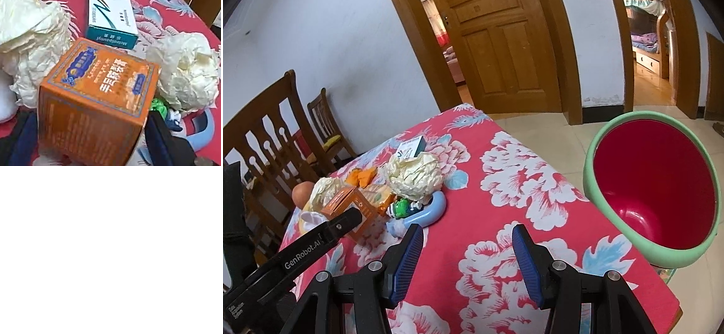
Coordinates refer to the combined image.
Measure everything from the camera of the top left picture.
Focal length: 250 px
Operator: Set the gripper width for the orange box at <96, 104>: how wide is it?
A) 45 mm
B) 78 mm
Robot: A)
